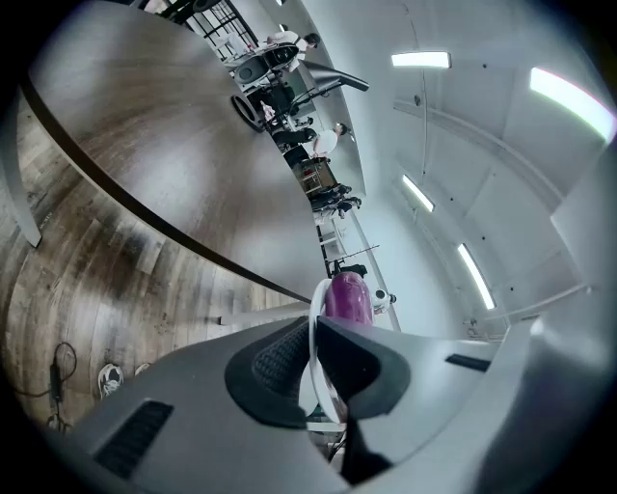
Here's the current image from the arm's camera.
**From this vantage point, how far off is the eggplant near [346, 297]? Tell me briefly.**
The camera is 0.4 ft from the eggplant near [346, 297].

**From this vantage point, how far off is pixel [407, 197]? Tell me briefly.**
The camera is 12.9 ft from pixel [407, 197].

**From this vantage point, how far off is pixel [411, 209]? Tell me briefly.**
The camera is 13.0 ft from pixel [411, 209].

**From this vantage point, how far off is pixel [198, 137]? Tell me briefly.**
The camera is 0.6 ft from pixel [198, 137].

